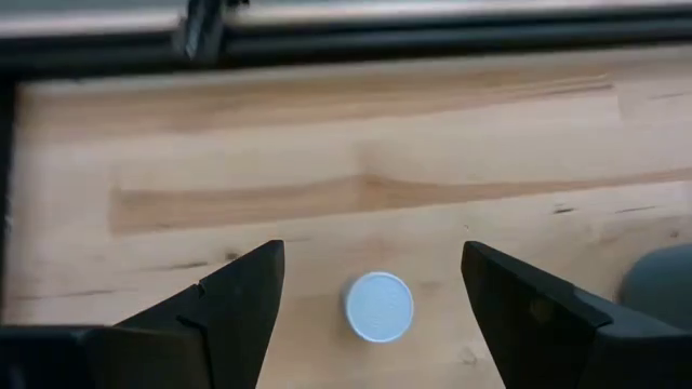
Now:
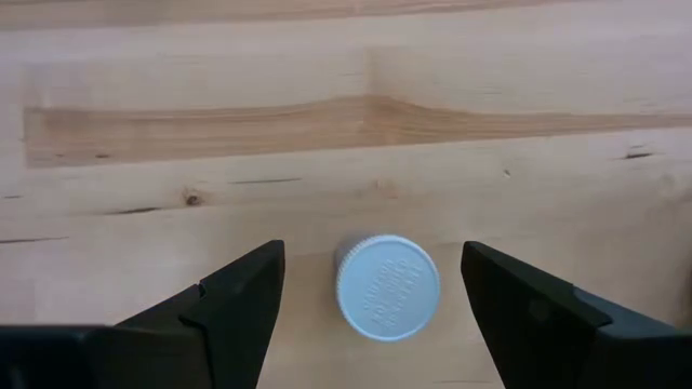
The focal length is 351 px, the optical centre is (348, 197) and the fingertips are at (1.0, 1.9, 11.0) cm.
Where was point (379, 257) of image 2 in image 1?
[373, 287]
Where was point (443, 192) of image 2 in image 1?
[420, 243]
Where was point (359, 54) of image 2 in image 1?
[356, 146]
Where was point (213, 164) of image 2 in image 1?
[247, 229]
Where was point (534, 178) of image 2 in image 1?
[487, 231]
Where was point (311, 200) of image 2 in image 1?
[321, 253]
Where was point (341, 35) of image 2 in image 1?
[341, 133]
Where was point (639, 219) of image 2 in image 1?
[569, 259]
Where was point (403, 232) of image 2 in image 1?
[391, 271]
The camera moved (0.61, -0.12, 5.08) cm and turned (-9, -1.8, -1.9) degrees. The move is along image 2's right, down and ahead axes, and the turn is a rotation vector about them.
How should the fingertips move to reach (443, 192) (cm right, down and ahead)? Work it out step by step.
In image 1: (420, 243)
Lens distortion: small
Corrected for the turn = (420, 243) rotated by (9, 1.8, 1.9) degrees = (430, 190)
Disparity in x = 430 - 443 = -13 px
Pixels from centre = 430 - 348 = 82 px
Depth = (focal length * move right - pixels from centre * move ahead) / disparity = (351 * 0.61 - 82 * 5.08) / (-13) = (214.11 - 416.56) / (-13) = -202.45 / (-13) = 15.6 cm
Right of the camera = (x - centre x) * depth / focal length = (443 - 348) * 15.6 / 351 = 4.2 cm
Down from the camera = (y - centre y) * depth / focal length = (192 - 197) * 15.6 / 351 = -0.2 cm
From the fingertips = (right, down, depth) - fingertips = (4.2, -0.2, 15.6) - (1.0, 1.9, 11.0) = (3.2, -2.1, 4.6) cm
Between the fingers? no
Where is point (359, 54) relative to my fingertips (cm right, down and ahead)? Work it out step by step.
In image 1: (356, 146)
Lens distortion: small
Corrected for the turn = (356, 146) rotated by (9, 1.8, 1.9) degrees = (370, 88)
Disparity in y = 88 - 54 = 34 px
Pixels from centre = 88 - 197 = -109 px
Depth = (focal length * move down - pixels from centre * move ahead) / disparity = (351 * (-0.12) - (-109) * 5.08) / 34 = (-42.12 - (-553.72)) / 34 = 511.6 / 34 = 15.0 cm
Right of the camera = (x - centre x) * depth / focal length = (359 - 348) * 15.0 / 351 = 0.5 cm
Down from the camera = (y - centre y) * depth / focal length = (54 - 197) * 15.0 / 351 = -6.1 cm
From the fingertips = (right, down, depth) - fingertips = (0.5, -6.1, 15.0) - (1.0, 1.9, 11.0) = (-0.5, -8.0, 4.0) cm
Between the fingers? no
